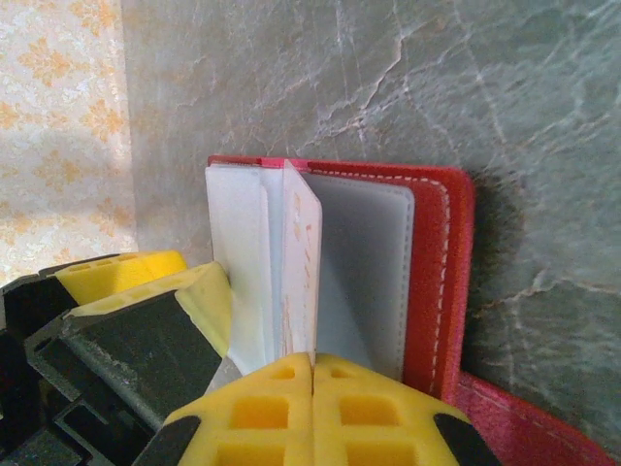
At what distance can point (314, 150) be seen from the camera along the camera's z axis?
0.122m

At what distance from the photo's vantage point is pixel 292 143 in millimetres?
134

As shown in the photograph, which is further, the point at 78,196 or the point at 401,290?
the point at 78,196

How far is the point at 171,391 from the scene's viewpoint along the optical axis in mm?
139

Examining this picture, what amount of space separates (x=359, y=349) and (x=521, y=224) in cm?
5.0

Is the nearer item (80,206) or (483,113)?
(483,113)

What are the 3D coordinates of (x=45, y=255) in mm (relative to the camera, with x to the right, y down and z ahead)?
(-391, 38, 545)

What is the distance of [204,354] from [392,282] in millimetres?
97

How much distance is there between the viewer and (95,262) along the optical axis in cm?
20.5

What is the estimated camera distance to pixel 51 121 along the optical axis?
51.5cm

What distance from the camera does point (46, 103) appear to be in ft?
1.666

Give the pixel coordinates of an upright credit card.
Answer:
[303,262]

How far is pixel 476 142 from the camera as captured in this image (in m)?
0.072

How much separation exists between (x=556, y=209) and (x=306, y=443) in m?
0.054

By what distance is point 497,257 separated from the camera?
7.1cm

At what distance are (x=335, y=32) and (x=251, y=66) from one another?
6.2 centimetres

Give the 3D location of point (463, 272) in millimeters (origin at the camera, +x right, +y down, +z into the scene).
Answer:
(27, 8, 67)

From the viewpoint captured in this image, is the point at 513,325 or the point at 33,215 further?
the point at 33,215
